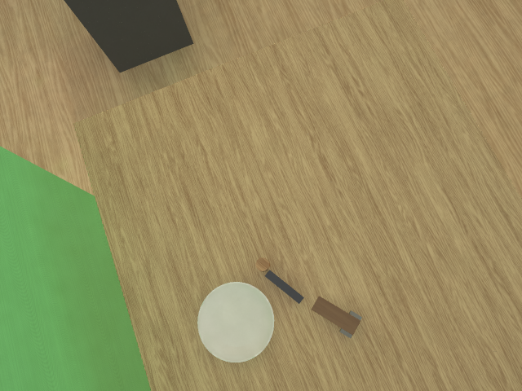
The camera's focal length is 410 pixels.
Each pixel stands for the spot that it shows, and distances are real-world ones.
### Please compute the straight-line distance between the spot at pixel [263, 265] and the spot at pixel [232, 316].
Approximately 16.4 centimetres.

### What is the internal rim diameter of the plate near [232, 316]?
Approximately 19.8 centimetres.

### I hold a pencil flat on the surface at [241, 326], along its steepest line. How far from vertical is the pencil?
Approximately 90 degrees.

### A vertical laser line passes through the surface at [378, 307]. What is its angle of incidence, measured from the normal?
Approximately 0 degrees.

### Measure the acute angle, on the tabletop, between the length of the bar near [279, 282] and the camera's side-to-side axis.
Approximately 39 degrees.

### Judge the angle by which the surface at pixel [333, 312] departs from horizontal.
Approximately 14 degrees.

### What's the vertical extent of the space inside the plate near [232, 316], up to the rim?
Approximately 2.5 centimetres.

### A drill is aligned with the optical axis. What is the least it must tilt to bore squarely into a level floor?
Approximately 15 degrees.

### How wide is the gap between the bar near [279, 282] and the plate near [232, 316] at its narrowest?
Approximately 3.8 centimetres.

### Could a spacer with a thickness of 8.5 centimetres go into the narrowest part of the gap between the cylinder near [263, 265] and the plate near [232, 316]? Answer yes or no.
No.

